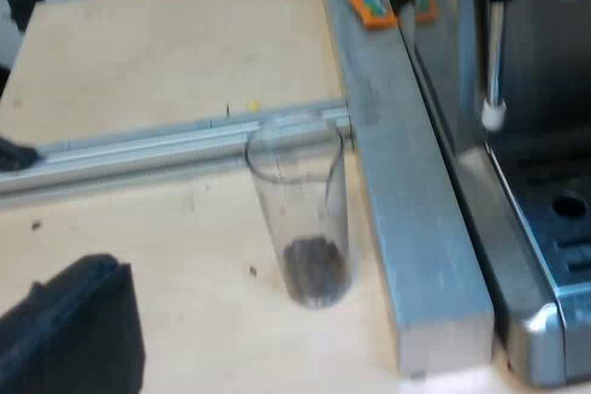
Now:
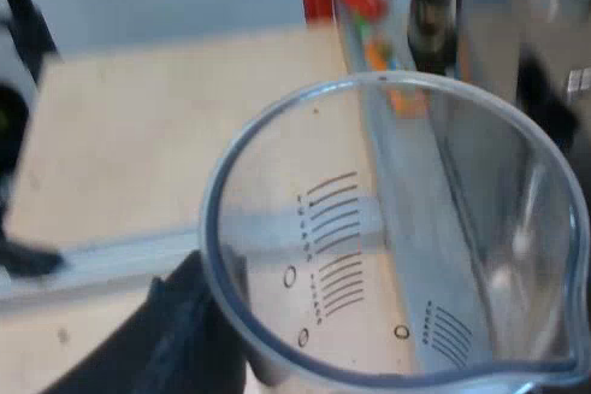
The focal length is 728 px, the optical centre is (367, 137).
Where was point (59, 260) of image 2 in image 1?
[38, 157]
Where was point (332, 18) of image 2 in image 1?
out of view
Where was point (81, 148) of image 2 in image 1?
[64, 74]
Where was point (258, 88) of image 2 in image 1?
[237, 24]
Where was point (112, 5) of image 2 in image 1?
out of view
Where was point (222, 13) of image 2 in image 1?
out of view
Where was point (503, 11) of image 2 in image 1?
out of view
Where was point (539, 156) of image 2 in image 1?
moved
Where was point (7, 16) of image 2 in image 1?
out of view
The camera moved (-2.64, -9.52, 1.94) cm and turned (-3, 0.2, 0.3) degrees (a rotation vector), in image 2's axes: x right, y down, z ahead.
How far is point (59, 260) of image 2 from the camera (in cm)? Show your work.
In image 1: (38, 157)
Lens distortion: small
Corrected for the turn = (38, 157) rotated by (3, -0.2, -0.3) degrees = (35, 121)
Disparity in y = 121 − 260 = -139 px
Pixels from centre = 121 − 137 = -16 px
Depth = (focal length × move down − pixels from centre × move ahead) ÷ disparity = (728 × (-9.52) − (-16) × 1.94) ÷ (-139) = (-6930.56 − (-31.04)) ÷ (-139) = -6899.52 ÷ (-139) = 49.6 cm
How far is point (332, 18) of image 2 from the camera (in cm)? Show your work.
In image 1: out of view, so can't triangulate
Estimated depth ≈ 70.0 cm
